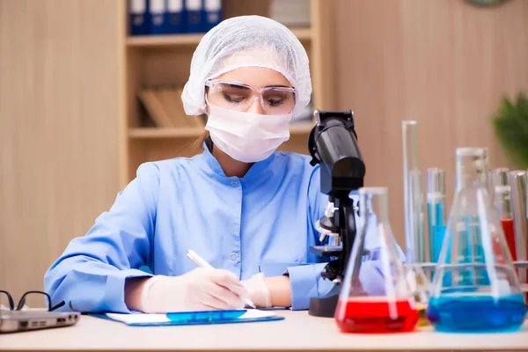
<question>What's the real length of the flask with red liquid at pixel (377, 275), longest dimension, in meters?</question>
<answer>0.17 m.</answer>
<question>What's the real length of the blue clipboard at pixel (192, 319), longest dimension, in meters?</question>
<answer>0.26 m.</answer>
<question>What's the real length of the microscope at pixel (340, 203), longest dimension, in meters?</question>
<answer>0.29 m.</answer>
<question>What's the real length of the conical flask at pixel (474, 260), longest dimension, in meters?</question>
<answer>0.22 m.</answer>
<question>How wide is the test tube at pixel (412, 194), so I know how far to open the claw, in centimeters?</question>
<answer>2 cm.</answer>
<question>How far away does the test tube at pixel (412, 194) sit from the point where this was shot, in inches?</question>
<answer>54 in.</answer>
